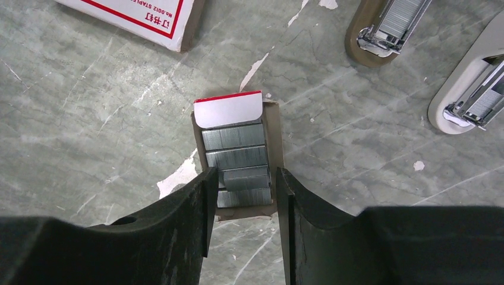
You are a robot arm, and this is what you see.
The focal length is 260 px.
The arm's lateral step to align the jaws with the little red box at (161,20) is 0.036 m to the left.
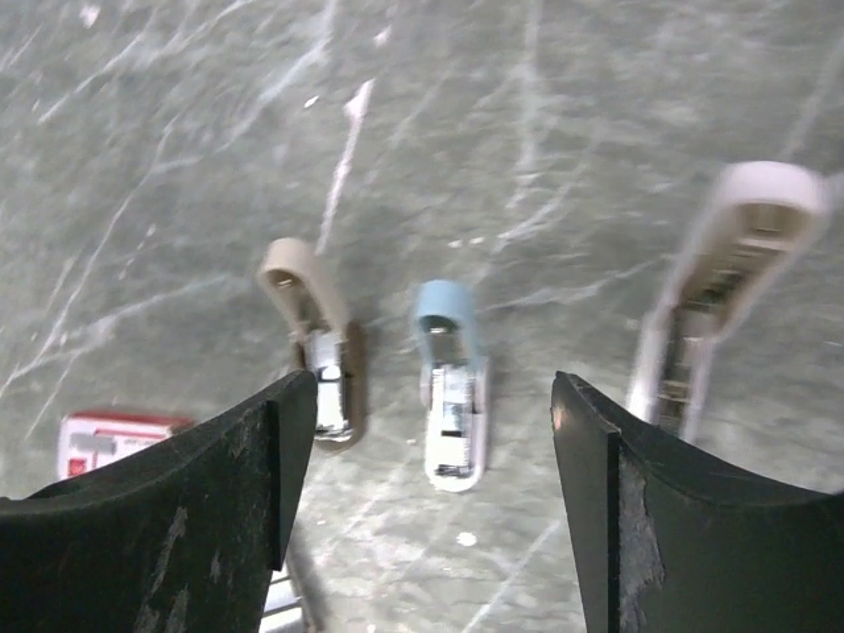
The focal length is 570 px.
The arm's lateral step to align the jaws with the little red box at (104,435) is 0.180 m to the left.
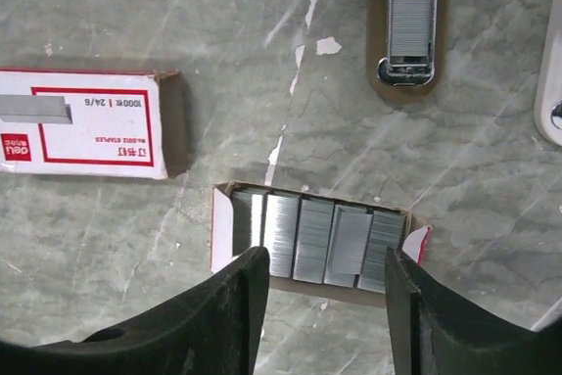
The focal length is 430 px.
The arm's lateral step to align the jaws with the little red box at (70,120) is 0.091 m to the left.
